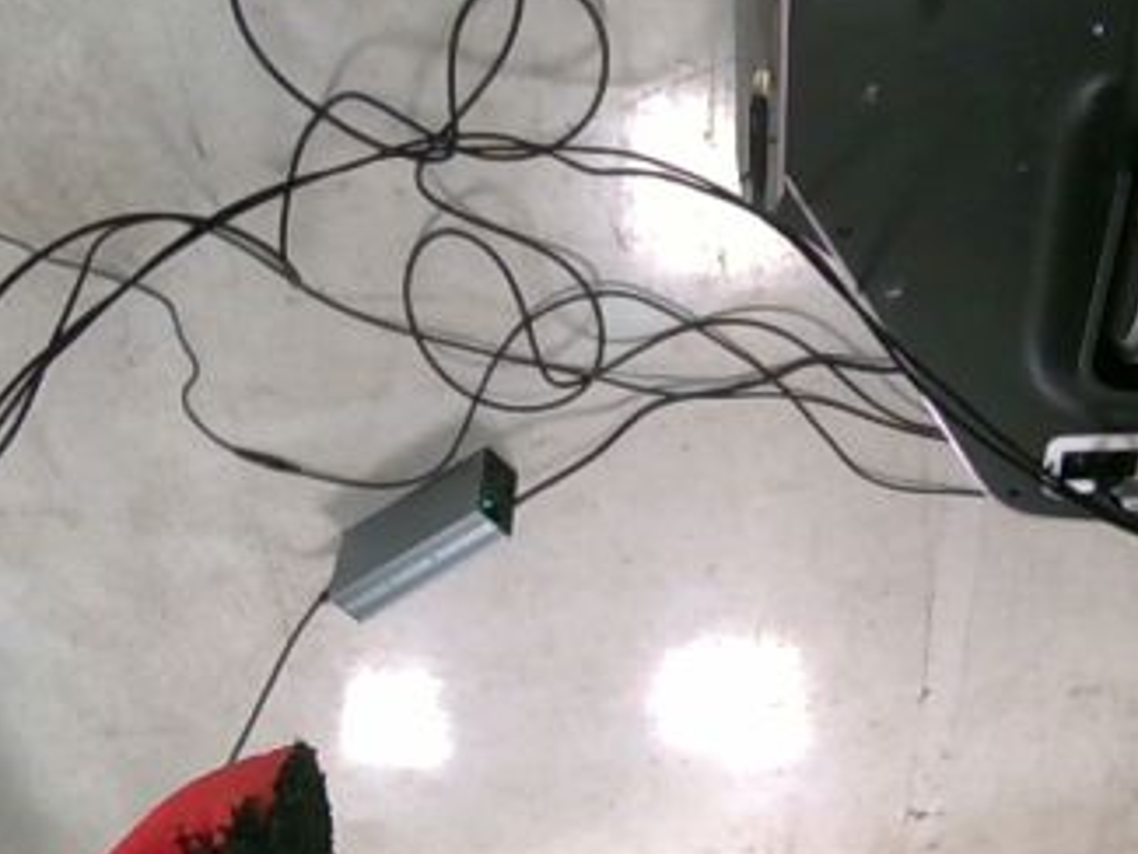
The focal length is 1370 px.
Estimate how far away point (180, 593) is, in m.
1.550
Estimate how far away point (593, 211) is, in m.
1.240
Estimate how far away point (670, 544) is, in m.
1.535
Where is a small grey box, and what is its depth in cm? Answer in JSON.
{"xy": [453, 516], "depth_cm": 136.6}
